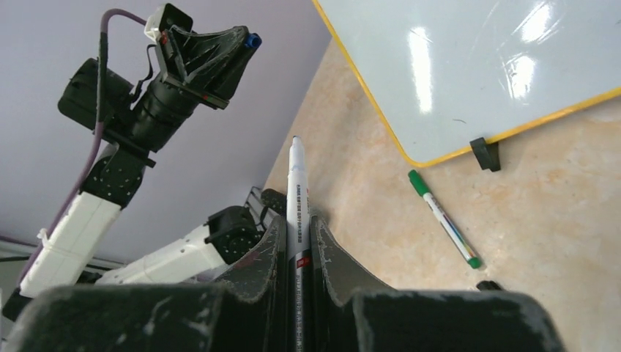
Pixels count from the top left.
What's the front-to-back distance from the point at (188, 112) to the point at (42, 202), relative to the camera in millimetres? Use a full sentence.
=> The distance from the camera to the point at (42, 202) exceeds that to the point at (188, 112) by 270 mm.
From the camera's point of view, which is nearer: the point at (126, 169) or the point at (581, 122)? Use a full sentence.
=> Comparing the point at (126, 169) with the point at (581, 122), the nearer to the camera is the point at (581, 122).
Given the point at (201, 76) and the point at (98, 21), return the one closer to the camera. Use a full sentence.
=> Looking at the point at (201, 76) and the point at (98, 21), what sits nearer the lens is the point at (201, 76).
